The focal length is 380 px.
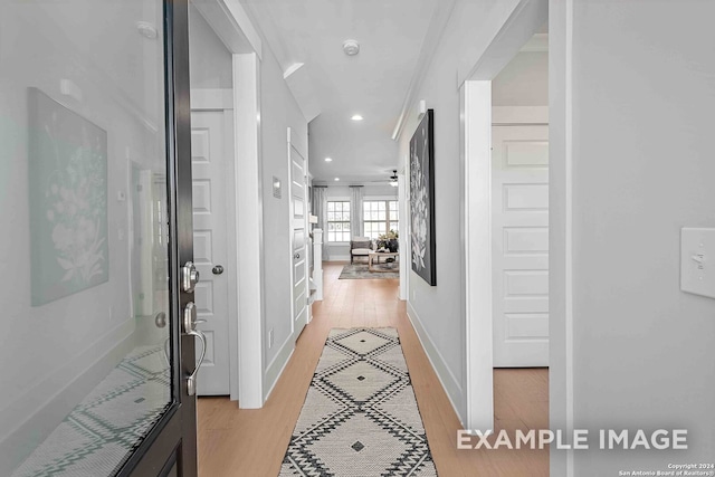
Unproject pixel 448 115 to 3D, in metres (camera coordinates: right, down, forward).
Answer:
(0.58, -0.78, 2.39)

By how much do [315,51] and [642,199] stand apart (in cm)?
272

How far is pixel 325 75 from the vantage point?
343 cm

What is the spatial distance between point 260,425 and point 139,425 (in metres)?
1.44

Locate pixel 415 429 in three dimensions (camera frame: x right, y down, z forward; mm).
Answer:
(317, 1054, 2082)

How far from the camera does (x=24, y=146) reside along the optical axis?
1.91ft

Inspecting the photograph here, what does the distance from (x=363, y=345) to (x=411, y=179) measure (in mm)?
1779

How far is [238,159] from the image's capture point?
91.2 inches

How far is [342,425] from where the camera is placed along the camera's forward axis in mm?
2135

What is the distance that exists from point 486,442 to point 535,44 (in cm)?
234

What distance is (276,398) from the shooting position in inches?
97.9

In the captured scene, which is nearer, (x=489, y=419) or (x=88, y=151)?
(x=88, y=151)

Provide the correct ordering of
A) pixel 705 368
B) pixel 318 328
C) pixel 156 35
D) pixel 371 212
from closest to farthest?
pixel 705 368, pixel 156 35, pixel 318 328, pixel 371 212

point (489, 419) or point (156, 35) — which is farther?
point (489, 419)

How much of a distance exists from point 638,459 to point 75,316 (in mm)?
1212

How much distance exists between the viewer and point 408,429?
208 cm

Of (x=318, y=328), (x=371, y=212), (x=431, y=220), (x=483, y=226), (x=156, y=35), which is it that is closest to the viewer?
(x=156, y=35)

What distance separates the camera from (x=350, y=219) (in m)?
11.8

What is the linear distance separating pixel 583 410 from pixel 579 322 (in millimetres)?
237

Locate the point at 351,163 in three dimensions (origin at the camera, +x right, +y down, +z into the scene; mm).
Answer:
(-136, -1653, 8336)

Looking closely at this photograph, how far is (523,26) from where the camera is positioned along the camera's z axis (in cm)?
144

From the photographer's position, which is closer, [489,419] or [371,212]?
[489,419]

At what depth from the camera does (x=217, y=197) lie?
2.44 m
